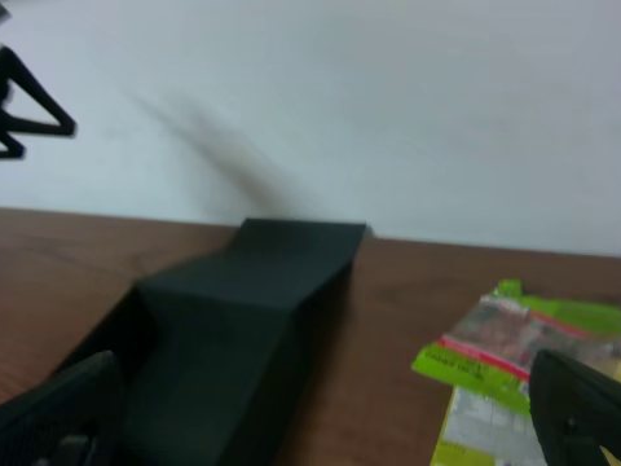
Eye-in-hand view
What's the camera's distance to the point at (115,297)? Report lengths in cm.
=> 58 centimeters
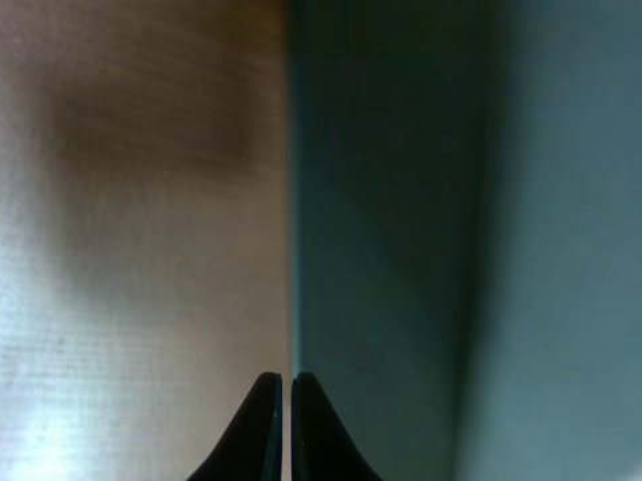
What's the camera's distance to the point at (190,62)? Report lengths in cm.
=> 12 centimeters
